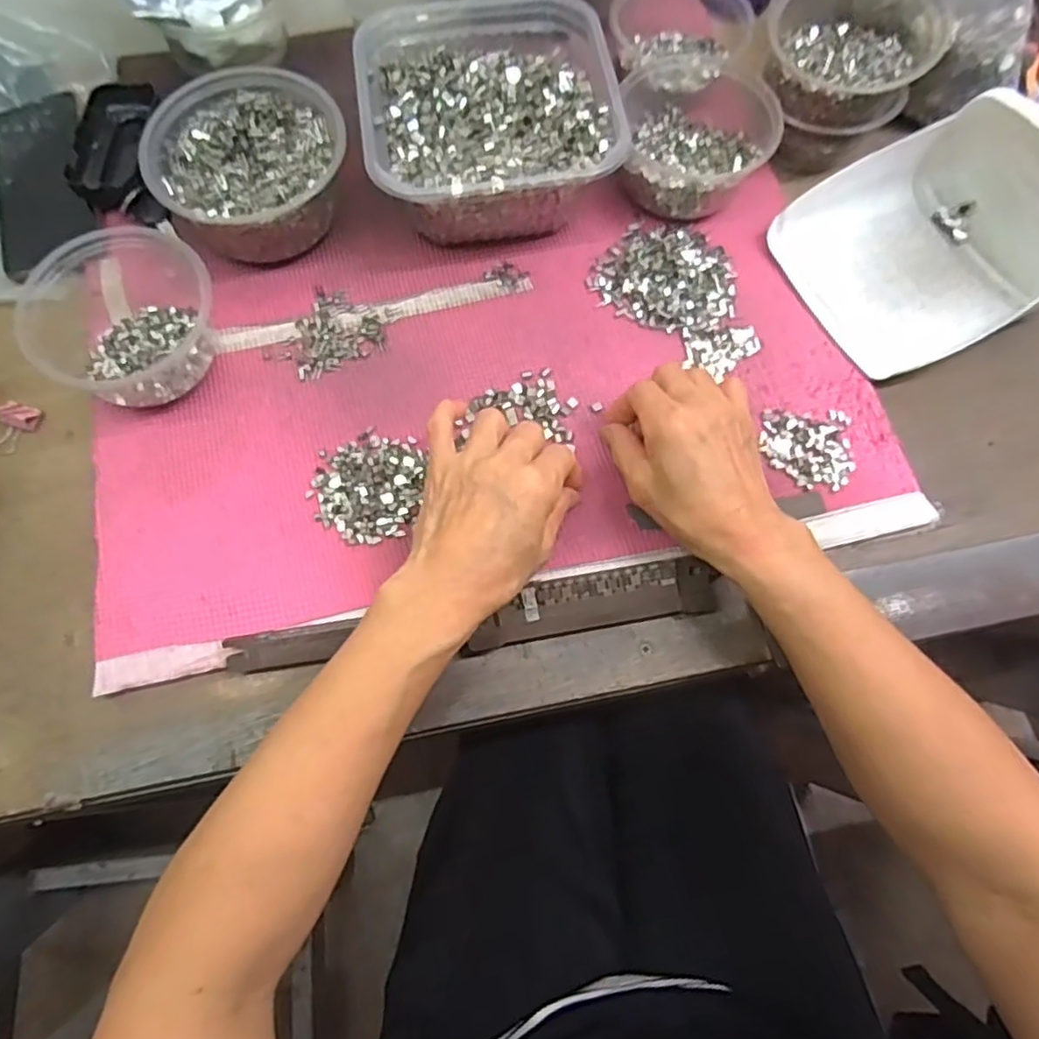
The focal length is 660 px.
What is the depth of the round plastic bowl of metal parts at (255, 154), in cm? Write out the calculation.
Edges: (139, 158), (344, 158)
True size ≈ 14.8 cm
Size in the image = 344 - 139 = 205 px
Distance from the camera = focal length × true size / size in the image = 660 × 14.8 / 205 = 47.6 cm
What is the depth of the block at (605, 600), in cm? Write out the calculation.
Edges: (480, 625), (715, 581)
True size ≈ 14.7 cm
Size in the image = √((715 - 480)² + (625 - 581)²) = 239 px
Distance from the camera = focal length × true size / size in the image = 660 × 14.7 / 239 = 40.6 cm
